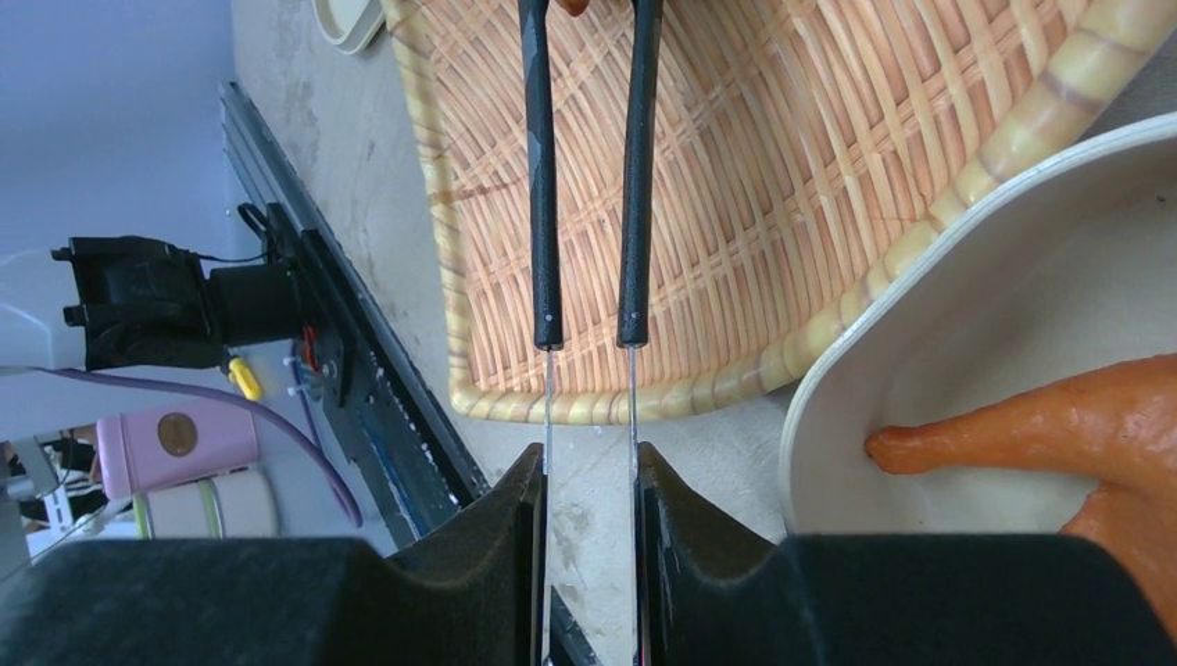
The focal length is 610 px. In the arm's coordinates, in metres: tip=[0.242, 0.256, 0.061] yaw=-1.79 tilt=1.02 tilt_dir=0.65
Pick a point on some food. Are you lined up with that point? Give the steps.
Food: at (1088, 426)
Going straight down, the gripper lands at: (723, 405)
Offset right in the image ≈ 0.090 m
Offset up in the image ≈ 0.026 m (as if seen from straight overhead; perspective puts the point's pixel below the landing spot)
Image right, in the arm's axes = (cos(yaw), sin(yaw)) = (cos(-1.79), sin(-1.79)) = (-0.217, -0.976)
Image up, in the arm's axes = (-sin(yaw), cos(yaw)) = (0.976, -0.217)
Move = offset right * image right + offset up * image up = 0.090 * (-0.217, -0.976) + 0.026 * (0.976, -0.217) = (0.006, -0.093) m
Goal = tip + move = (0.242, 0.256) + (0.006, -0.093) = (0.248, 0.163) m
Length of the move = sqrt(0.006^2 + (-0.093)^2) = 0.093 m
Lined up (within 0.02 m)? 0.093 >= 0.02, so no
